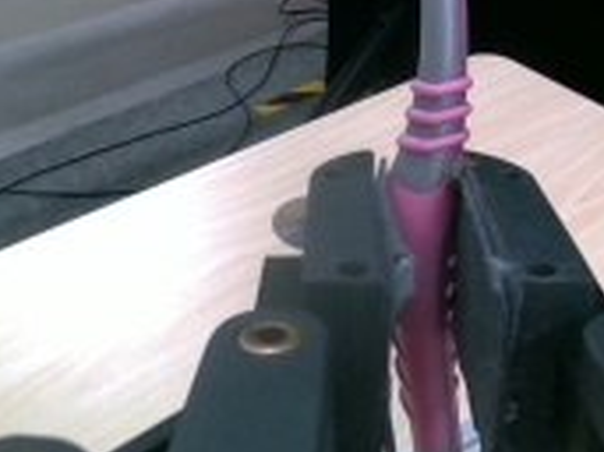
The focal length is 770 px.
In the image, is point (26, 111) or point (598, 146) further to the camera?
point (26, 111)

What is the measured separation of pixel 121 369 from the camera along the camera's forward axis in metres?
0.367

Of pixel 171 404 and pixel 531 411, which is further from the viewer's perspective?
pixel 171 404

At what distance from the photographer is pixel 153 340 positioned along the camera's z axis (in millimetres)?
380

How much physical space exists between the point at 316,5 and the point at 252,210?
186.9 cm

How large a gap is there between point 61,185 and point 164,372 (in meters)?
1.299

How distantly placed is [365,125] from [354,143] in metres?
0.022

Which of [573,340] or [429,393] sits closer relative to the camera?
[573,340]

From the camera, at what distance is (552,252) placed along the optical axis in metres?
0.081

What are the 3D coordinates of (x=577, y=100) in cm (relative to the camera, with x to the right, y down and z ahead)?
(20.6, -9.4, 55.7)

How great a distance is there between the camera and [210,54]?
6.493 feet

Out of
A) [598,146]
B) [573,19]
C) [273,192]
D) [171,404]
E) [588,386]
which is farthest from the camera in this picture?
[573,19]

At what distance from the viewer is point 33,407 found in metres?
0.351

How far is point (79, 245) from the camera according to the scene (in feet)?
1.408

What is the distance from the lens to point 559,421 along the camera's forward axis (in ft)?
0.263

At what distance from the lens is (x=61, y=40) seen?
1.866m

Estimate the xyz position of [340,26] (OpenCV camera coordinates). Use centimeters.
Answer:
(7.9, -40.3, 152.1)

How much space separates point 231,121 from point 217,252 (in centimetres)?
138.8

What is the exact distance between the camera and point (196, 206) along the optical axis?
17.99 inches

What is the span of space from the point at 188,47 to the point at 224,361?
1.973 meters

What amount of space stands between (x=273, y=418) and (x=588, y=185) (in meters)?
0.459

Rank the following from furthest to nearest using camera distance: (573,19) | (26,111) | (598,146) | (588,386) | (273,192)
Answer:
(26,111)
(573,19)
(598,146)
(273,192)
(588,386)

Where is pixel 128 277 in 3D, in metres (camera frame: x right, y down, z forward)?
(-0.091, 0.026, 0.413)
